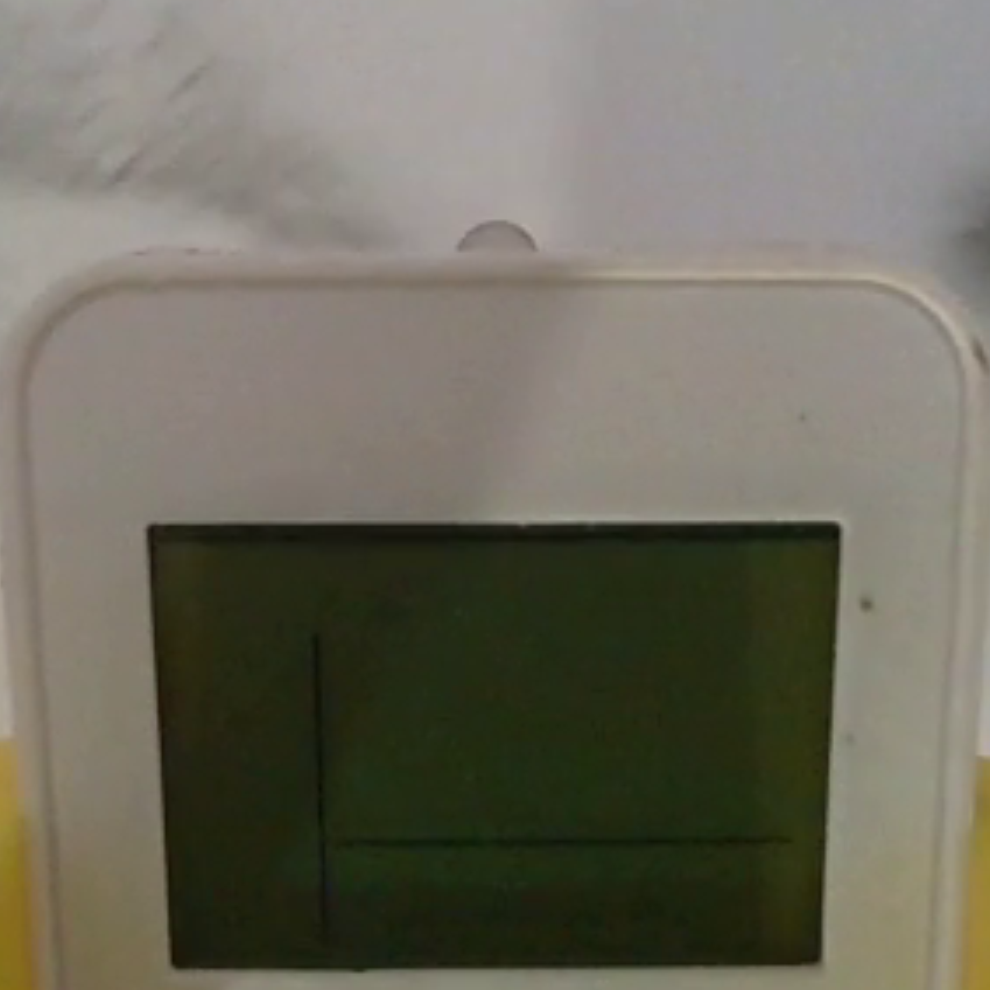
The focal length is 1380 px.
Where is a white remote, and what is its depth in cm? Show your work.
Pixel: (495, 407)
Endpoints: (19, 748), (974, 748)
Apparent size = 974 - 19 = 955 px
Real size ≈ 5.3 cm
Distance = focal length · real size / apparent size = 1380 · 5.3 / 955 = 7.7 cm
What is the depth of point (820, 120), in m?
0.13
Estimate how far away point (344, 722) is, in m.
0.07
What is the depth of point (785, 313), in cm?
7.2
